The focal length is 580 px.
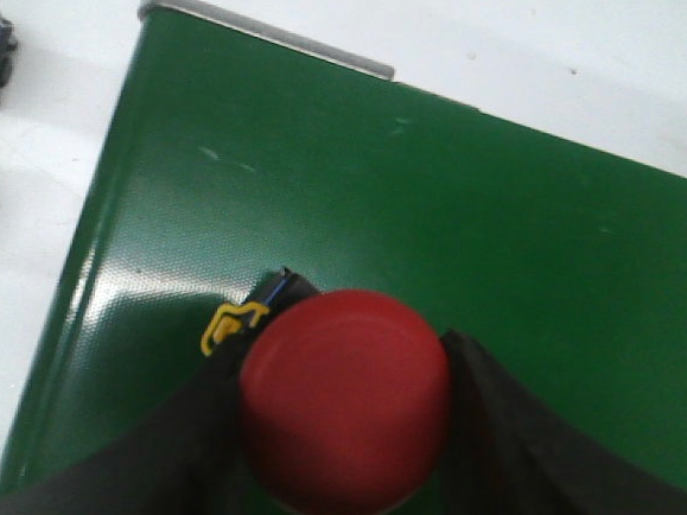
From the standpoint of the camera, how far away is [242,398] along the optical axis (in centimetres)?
10.5

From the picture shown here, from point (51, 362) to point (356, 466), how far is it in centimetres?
9.7

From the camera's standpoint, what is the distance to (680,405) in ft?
0.66

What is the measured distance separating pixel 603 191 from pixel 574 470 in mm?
151

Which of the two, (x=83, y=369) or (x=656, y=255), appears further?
(x=656, y=255)

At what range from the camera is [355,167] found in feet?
0.60

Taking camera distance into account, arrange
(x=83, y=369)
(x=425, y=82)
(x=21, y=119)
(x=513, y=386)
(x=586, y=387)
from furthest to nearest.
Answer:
(x=425, y=82) > (x=21, y=119) > (x=586, y=387) > (x=83, y=369) > (x=513, y=386)

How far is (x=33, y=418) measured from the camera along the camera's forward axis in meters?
0.15

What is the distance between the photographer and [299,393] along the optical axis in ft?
0.34

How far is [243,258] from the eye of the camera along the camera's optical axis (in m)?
0.17

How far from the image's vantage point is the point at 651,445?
19.7 cm

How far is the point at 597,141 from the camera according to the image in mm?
288

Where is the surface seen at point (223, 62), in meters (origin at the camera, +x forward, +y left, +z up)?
(0.175, 0.036, 0.059)

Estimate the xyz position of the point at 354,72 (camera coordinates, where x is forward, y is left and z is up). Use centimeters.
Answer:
(18.4, -0.3, 5.9)

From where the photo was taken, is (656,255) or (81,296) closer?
(81,296)

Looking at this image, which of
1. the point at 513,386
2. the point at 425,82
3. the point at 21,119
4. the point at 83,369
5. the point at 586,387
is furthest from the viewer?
the point at 425,82

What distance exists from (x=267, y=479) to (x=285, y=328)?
0.089 feet

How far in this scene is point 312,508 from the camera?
105 mm

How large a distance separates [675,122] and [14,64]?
1.013ft

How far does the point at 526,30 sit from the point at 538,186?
12.7 centimetres

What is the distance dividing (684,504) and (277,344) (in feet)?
0.21

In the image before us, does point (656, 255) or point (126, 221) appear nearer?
point (126, 221)

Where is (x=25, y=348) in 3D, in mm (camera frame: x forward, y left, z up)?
(217, 116, -33)
